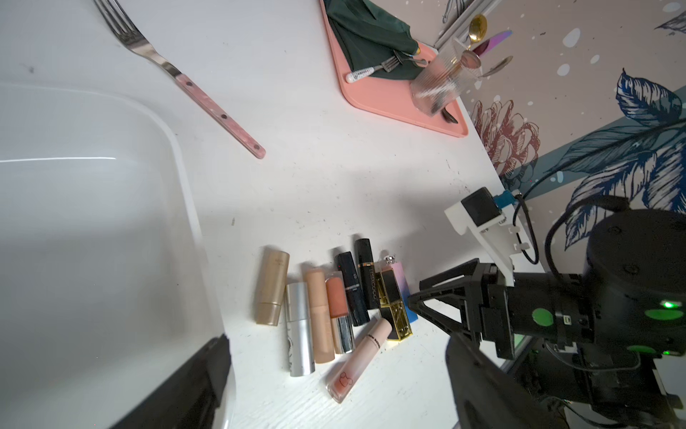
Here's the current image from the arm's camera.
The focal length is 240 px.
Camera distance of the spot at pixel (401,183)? Approx. 41.0 centimetres
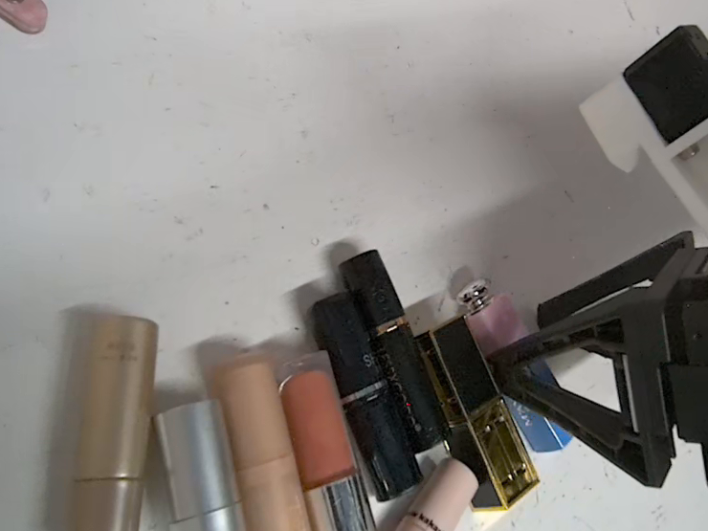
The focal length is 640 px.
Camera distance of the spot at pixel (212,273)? Approx. 25.3 centimetres
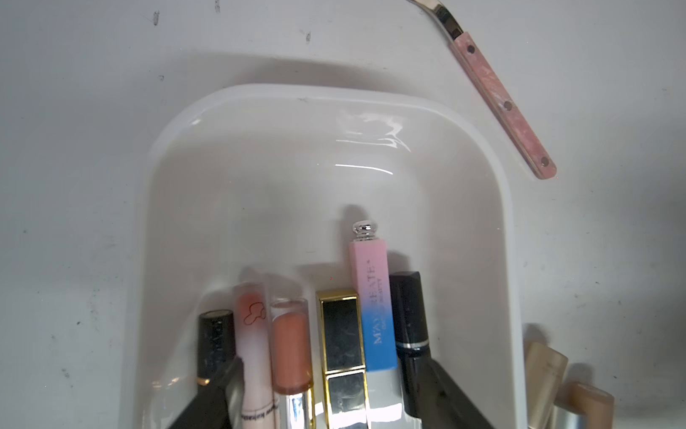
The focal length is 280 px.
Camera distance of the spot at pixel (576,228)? Approx. 21.8 centimetres
